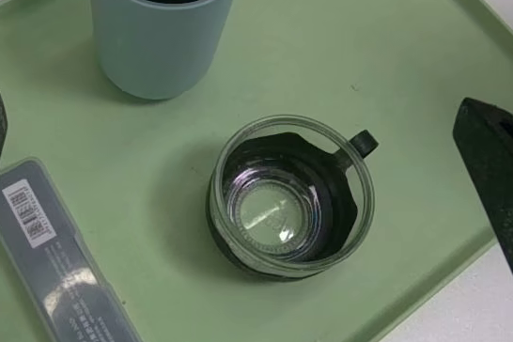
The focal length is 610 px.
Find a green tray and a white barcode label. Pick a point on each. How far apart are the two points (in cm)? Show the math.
Green tray: pixel (364, 40), depth ≈ 37.9 cm
White barcode label: pixel (21, 197), depth ≈ 30.1 cm
Gap in the image plane ≈ 21.4 cm
Depth gap = 37.9 - 30.1 = 7.8 cm
Total distance = sqrt(gap in the image plane^2 + depth gap^2) = sqrt(21.4^2 + 7.8^2) = 22.8 cm
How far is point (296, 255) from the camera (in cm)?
30.9
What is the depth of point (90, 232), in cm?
31.3
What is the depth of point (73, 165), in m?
0.326
